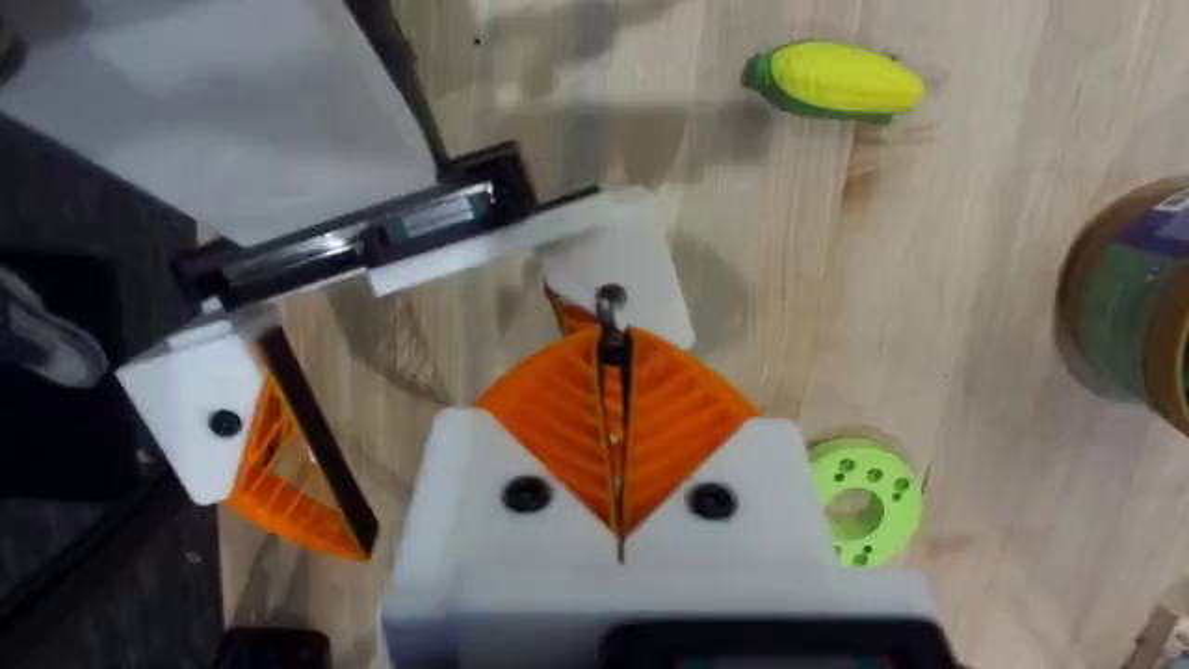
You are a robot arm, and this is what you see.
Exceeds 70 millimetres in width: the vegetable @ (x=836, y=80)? no
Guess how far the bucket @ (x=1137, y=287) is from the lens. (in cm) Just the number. 34
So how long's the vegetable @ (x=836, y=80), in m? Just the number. 0.09
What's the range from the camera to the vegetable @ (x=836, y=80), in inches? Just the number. 13
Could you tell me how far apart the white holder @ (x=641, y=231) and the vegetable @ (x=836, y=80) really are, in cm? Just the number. 19
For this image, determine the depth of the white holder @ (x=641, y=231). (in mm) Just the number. 206
